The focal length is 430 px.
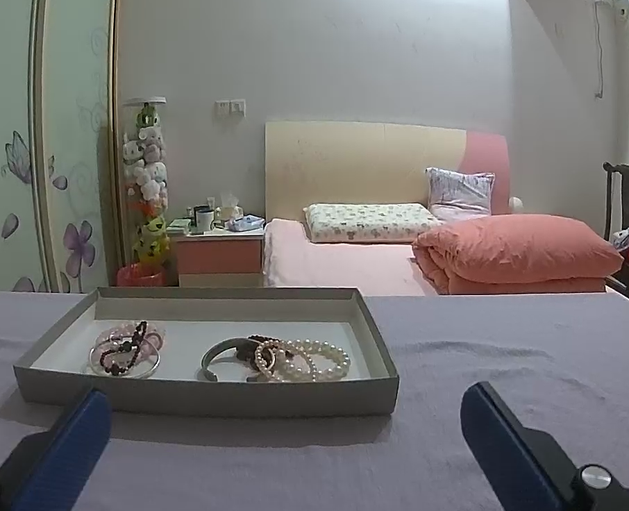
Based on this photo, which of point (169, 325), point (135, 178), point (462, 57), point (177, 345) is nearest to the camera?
point (177, 345)

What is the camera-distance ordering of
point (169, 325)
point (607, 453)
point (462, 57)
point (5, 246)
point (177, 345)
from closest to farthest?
point (607, 453) < point (177, 345) < point (169, 325) < point (5, 246) < point (462, 57)

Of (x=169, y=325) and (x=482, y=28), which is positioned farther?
(x=482, y=28)

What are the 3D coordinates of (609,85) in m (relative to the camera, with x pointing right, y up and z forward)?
(2.134, 1.231, 2.353)

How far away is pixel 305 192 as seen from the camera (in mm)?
2290

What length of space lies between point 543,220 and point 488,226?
0.824 feet

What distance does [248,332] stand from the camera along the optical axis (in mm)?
452

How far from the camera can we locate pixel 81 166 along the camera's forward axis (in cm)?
177.2

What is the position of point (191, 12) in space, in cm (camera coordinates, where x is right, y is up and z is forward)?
(-66.6, 137.3, 204.4)

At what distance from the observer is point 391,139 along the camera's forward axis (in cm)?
227.3

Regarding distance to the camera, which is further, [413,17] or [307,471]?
[413,17]

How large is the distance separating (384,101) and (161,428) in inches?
90.02

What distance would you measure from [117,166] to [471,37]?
2.20m

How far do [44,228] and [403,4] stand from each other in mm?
2197

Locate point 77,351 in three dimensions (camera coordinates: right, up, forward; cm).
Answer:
(-24.4, -9.8, 38.5)

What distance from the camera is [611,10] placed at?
2.21 m

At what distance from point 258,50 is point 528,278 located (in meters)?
1.79

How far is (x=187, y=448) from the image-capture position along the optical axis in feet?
0.88

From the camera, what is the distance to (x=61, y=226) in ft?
5.21

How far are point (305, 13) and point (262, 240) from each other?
1298 mm

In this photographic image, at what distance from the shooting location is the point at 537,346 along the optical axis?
0.42 metres

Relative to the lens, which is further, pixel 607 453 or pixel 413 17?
pixel 413 17

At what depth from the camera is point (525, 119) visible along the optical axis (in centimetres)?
236.6
